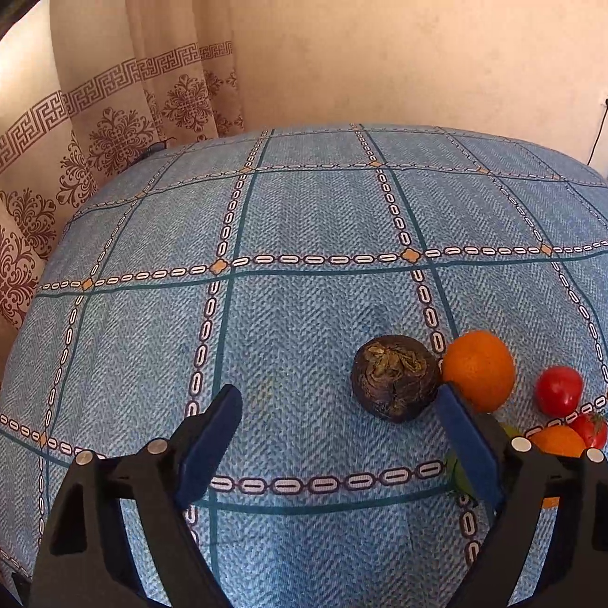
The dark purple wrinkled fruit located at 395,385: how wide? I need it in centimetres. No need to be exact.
It's about 4 cm across.
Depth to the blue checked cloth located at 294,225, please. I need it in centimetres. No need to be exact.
Looks like 20 cm.
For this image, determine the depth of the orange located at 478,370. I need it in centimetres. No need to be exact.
About 11 cm.
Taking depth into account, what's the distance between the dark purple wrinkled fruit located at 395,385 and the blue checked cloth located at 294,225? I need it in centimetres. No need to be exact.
They're about 14 cm apart.
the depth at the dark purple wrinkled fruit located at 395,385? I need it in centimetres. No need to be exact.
I'd estimate 11 cm.
